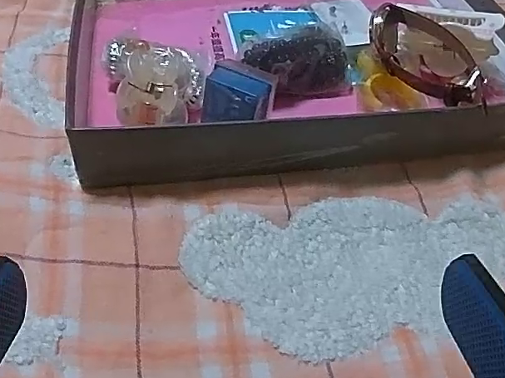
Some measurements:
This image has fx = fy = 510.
[INFO] farther from viewpoint the shallow grey box at (314, 154) vs the orange cloud blanket at (147, 301): the shallow grey box
[INFO] the small blue box at (235, 96) z-depth: 9.6 inches
[INFO] the small blue box at (235, 96) width (real): 1.4 inches
